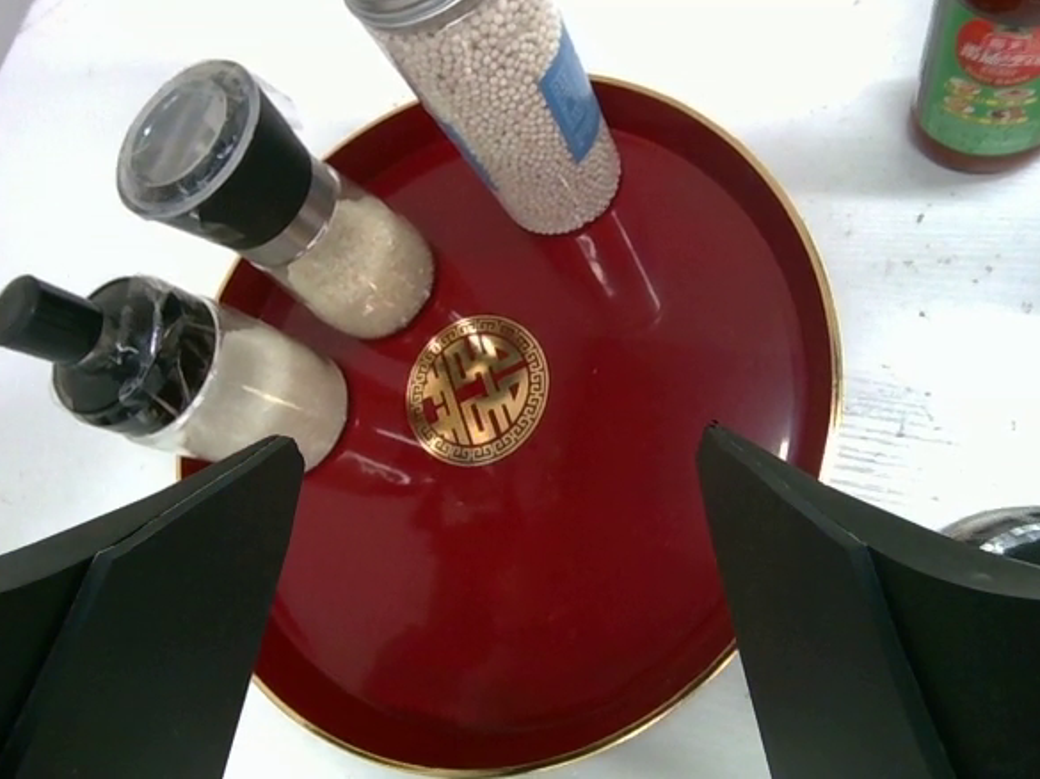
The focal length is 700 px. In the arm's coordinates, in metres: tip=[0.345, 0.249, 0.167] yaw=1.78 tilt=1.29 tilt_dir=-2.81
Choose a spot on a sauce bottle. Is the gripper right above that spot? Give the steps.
Sauce bottle: pixel (1005, 54)
Spot straight below the gripper: (645, 537)
Error right in the image ≈ 0.137 m
Error up in the image ≈ 0.125 m
Image right, in the arm's axes = (cos(yaw), sin(yaw)) = (cos(1.78), sin(1.78)) = (-0.208, 0.978)
Image up, in the arm's axes = (-sin(yaw), cos(yaw)) = (-0.978, -0.208)
Move = error right × image right + error up × image up = 0.137 × (-0.208, 0.978) + 0.125 × (-0.978, -0.208) = (-0.151, 0.108) m
New position = tip + move = (0.345, 0.249) + (-0.151, 0.108) = (0.194, 0.357) m
Length of the move = √((-0.151)² + 0.108²) = 0.186 m
Lined up (within 0.02 m)? 0.186 ≥ 0.02, so no
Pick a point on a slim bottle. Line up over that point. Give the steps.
Slim bottle: pixel (159, 365)
Spot straight below the gripper: (645, 537)
Error right in the image ≈ -0.143 m
Error up in the image ≈ 0.053 m
Image right, in the arm's axes = (cos(yaw), sin(yaw)) = (cos(1.78), sin(1.78)) = (-0.208, 0.978)
Image up, in the arm's axes = (-sin(yaw), cos(yaw)) = (-0.978, -0.208)
Move = error right × image right + error up × image up = -0.143 × (-0.208, 0.978) + 0.053 × (-0.978, -0.208) = (-0.022, -0.151) m
New position = tip + move = (0.345, 0.249) + (-0.022, -0.151) = (0.323, 0.098) m
Length of the move = √((-0.022)² + (-0.151)²) = 0.153 m
Lined up before moving (within 0.02 m)? 0.153 ≥ 0.02, so no
